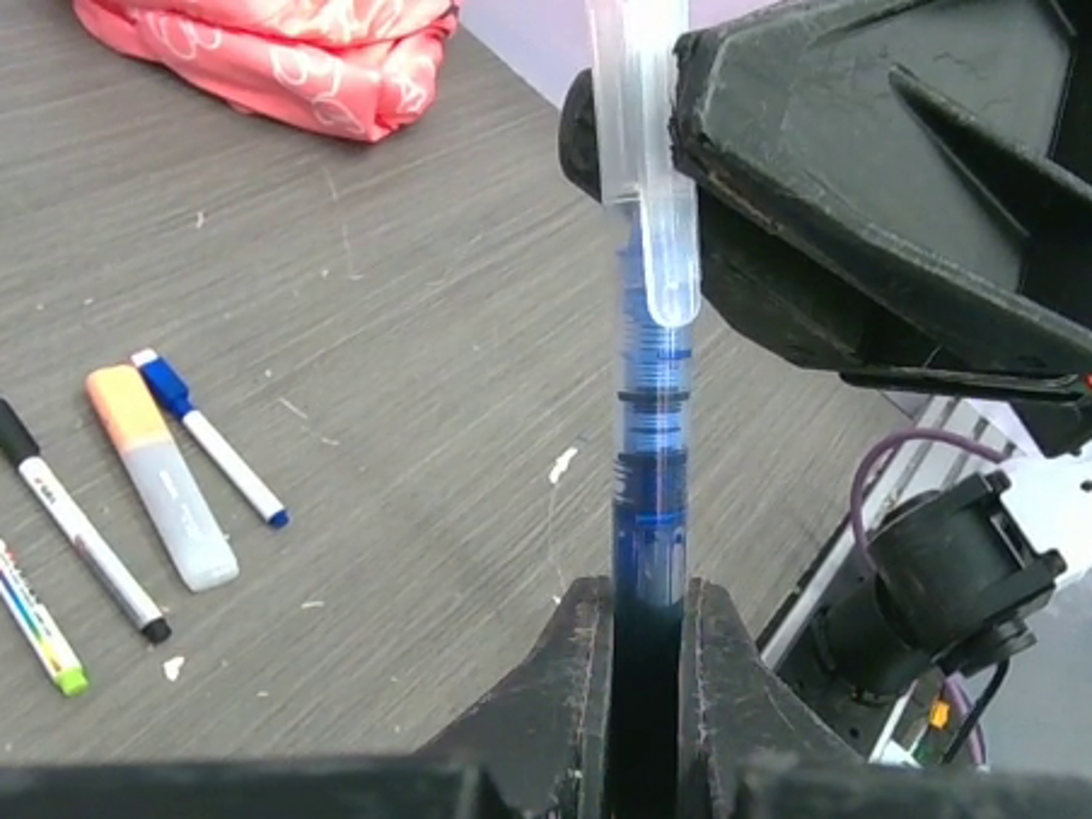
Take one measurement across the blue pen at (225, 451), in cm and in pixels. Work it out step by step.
Real span ≈ 11.0 cm
Edges: (137, 353), (287, 520)
Span in the image = √((287 − 137)² + (520 − 353)²) = 224 px
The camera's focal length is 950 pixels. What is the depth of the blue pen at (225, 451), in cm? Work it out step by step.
Depth = focal length × real span / span in the image = 950 × 11.0 / 224 = 46.7 cm
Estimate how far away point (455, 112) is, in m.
0.694
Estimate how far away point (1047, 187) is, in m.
0.134
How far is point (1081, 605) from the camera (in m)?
0.701
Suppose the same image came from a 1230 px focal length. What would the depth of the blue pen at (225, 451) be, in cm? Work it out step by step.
Depth = focal length × real span / span in the image = 1230 × 11.0 / 224 = 60.4 cm
